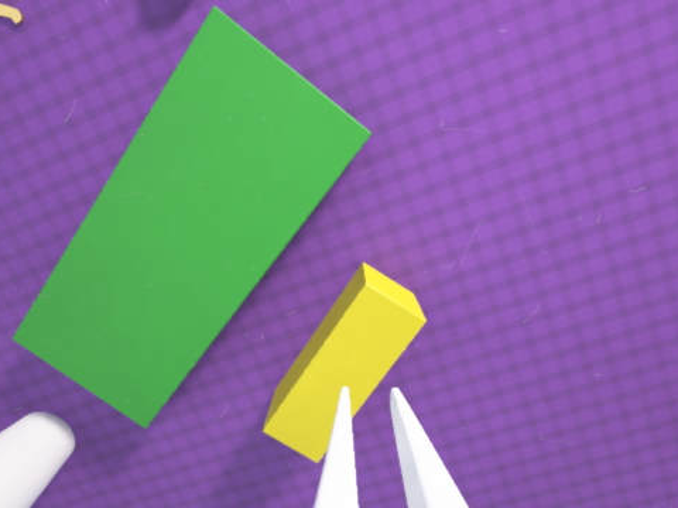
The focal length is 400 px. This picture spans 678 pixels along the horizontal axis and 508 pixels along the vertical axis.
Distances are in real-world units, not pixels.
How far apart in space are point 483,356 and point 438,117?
173 mm

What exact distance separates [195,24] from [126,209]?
12.5 centimetres

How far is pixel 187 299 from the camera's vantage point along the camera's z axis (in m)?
0.256

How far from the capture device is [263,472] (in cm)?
32.6

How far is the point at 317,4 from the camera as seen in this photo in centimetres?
24.4

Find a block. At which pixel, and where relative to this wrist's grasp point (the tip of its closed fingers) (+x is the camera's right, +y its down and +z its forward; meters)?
(343, 360), offset (-0.008, 0.014, 0.100)

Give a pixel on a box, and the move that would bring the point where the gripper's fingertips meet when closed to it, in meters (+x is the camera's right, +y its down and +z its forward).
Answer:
[189, 220], offset (-0.105, -0.073, 0.099)

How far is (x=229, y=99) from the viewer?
227 mm

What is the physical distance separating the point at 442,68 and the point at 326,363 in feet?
0.651

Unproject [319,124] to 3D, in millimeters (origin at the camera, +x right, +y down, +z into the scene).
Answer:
(-12, -75, 229)

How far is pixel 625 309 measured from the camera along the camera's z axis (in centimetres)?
28.7

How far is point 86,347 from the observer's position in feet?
0.873

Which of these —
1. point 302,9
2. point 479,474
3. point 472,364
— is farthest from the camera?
point 479,474

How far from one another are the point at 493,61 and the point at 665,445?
1.020ft

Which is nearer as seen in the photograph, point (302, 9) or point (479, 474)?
point (302, 9)

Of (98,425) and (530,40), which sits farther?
(98,425)

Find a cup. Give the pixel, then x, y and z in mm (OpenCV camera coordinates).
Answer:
(0, 469), at (-230, 146, 258)

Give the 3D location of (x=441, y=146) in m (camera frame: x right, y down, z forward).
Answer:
(0.066, -0.071, 0.263)

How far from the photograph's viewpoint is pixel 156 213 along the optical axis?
9.58 inches

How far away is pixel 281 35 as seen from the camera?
248mm
